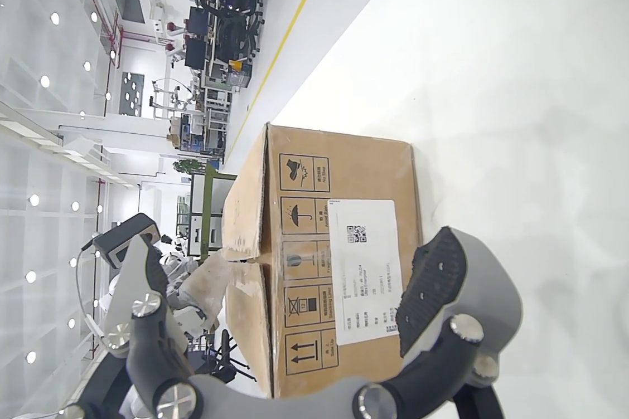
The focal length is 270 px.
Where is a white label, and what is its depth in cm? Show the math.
Pixel: (367, 288)
Edge pixels: (361, 200), (371, 339)
Span in pixels = sqrt((371 - 361)^2 + (339 - 200)^2) = 139 px
Real span: about 13.1 cm
Distance = focal length * real span / span in pixels = 270 * 13.1 / 139 = 25.4 cm
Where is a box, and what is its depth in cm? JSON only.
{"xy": [323, 231], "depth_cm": 23.4}
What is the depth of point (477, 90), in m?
0.214
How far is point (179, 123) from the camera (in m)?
5.200
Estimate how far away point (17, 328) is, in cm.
402.4
